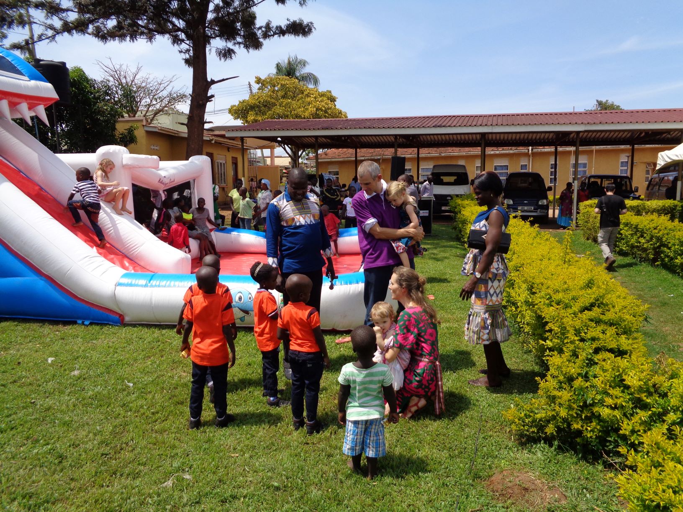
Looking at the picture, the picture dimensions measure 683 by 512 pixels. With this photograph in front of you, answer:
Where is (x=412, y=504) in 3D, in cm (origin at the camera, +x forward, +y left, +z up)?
(282, -40, -140)

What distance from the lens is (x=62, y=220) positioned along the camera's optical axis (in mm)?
7285

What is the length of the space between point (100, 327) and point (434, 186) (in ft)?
49.6

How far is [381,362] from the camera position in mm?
3680

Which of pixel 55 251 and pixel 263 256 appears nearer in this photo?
pixel 55 251

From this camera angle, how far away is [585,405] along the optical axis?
3037 mm

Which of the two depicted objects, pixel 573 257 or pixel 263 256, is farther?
pixel 263 256

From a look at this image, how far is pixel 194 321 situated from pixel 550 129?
1427cm

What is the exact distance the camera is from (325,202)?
43.2 ft

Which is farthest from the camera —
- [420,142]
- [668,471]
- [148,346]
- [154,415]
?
[420,142]

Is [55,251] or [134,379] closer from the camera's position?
[134,379]

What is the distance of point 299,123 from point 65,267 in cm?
1369

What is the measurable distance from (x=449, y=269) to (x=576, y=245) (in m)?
4.64

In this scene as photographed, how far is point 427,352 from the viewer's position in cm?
386

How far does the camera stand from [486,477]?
9.97 feet

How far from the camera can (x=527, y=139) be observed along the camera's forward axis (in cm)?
2139

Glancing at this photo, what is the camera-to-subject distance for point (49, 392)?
421 centimetres

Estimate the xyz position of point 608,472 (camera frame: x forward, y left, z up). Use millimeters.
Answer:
(2951, -1567, -1269)

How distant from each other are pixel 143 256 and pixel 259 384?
12.4 feet

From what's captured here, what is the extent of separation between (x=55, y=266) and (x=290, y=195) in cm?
371

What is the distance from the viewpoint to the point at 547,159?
30.4 meters

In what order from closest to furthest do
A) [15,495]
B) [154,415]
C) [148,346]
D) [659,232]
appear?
[15,495] → [154,415] → [148,346] → [659,232]

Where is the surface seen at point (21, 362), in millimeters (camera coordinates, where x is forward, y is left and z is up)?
(4820, 3064, -1017)
